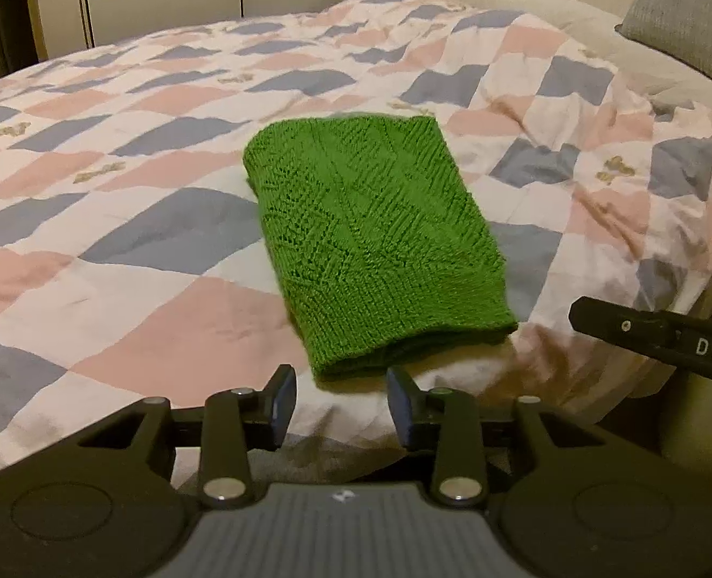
> quick q: pixel (60, 180) farther from cam than pixel (253, 352)? Reply YES or NO.
YES.
> Checking: how far is pixel (382, 559) from pixel (199, 148), in millimeters?
553 mm.
> How far back from the lens is pixel (382, 559), in millimeters?
47 mm.
> Is pixel (29, 423) further back in the scene than pixel (199, 148)? Reply YES or NO.
NO.
> camera to pixel (378, 411) distance pls
[millimeters]
265 mm.
> Tell me how far into the scene pixel (181, 289) sits, measured from the camera. [millimeters]
308 mm.
